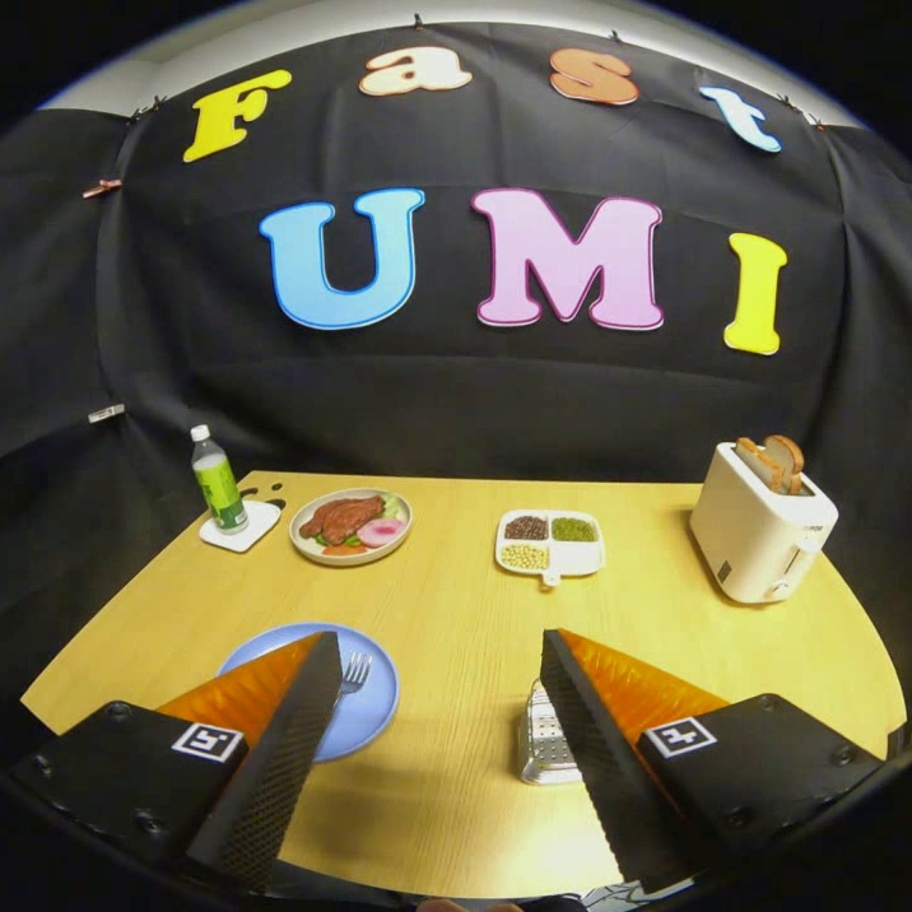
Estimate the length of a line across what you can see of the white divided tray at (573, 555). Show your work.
True size ≈ 16.4 cm
Edge pixels: (494, 548), (604, 548)
Size in pixels = 604 - 494 = 110 px
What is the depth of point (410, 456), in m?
0.891
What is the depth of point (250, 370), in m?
0.826
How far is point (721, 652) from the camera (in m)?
0.367
